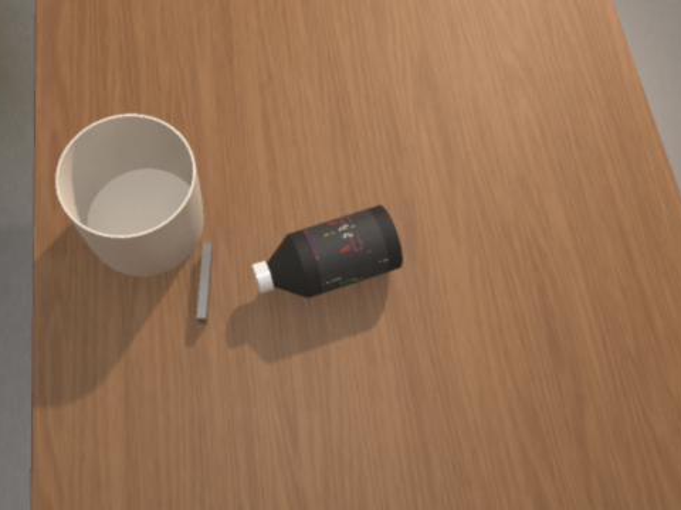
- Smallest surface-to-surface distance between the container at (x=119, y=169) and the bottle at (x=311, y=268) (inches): 2.7
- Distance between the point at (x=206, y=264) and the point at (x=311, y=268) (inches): 4.5
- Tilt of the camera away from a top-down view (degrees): 22
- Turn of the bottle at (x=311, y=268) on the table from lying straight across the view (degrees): 21
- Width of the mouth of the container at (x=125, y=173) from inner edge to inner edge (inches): 4.9
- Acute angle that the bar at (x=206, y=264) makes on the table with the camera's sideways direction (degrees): 89
